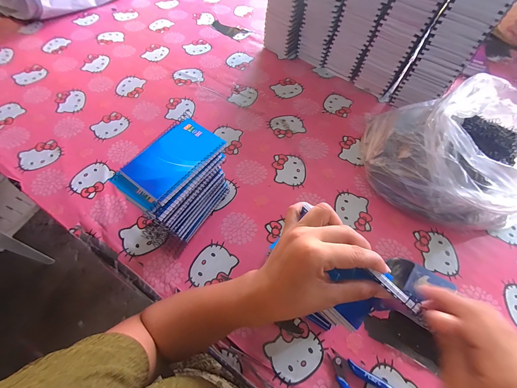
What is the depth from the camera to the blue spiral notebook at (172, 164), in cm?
34.5
